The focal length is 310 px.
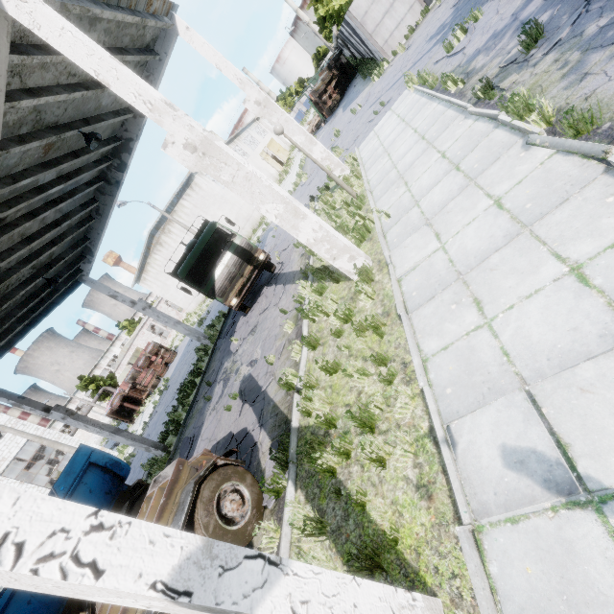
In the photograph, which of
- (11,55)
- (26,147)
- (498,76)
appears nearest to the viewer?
(11,55)

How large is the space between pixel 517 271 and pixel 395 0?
73.6 feet

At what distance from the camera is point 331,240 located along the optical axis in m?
6.82

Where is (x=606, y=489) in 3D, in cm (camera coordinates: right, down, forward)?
(221, 135, 226)

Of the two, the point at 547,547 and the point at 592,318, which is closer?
the point at 547,547

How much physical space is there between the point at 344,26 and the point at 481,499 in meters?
32.2

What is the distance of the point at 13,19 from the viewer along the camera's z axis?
218 inches

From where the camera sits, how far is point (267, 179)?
20.4ft

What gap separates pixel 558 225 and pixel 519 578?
366 cm

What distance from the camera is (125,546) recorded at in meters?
1.67

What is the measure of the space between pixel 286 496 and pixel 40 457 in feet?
120

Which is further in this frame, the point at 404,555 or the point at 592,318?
the point at 404,555

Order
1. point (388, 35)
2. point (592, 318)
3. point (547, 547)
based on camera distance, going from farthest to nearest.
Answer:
point (388, 35) → point (592, 318) → point (547, 547)

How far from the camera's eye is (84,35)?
16.5ft

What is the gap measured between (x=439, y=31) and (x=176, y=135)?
14247mm

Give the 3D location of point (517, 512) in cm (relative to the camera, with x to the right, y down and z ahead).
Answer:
(180, 176, 263)

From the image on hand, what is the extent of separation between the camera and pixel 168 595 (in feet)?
5.46

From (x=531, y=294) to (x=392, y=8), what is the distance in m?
22.8

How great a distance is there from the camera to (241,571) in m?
1.94

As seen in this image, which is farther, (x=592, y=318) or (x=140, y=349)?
(x=140, y=349)

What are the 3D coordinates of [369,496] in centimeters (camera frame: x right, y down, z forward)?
(80, 242, 392)

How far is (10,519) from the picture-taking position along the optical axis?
4.86 ft

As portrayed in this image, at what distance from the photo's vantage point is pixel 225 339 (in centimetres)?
1620
